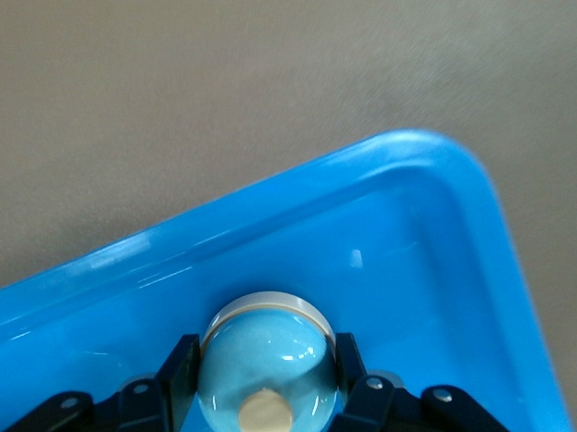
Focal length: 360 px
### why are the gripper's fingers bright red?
They aren't red, the gripper's fingers are black.

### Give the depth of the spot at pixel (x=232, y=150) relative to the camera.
Depth: 6.4 inches.

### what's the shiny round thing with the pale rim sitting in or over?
The blue tray.

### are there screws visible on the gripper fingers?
Yes, there are screw heads visible on the fingers.

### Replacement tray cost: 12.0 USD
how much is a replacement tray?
A replacement tray costs 12.0 USD.

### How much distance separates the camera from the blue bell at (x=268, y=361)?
Approximately 5.0 inches.

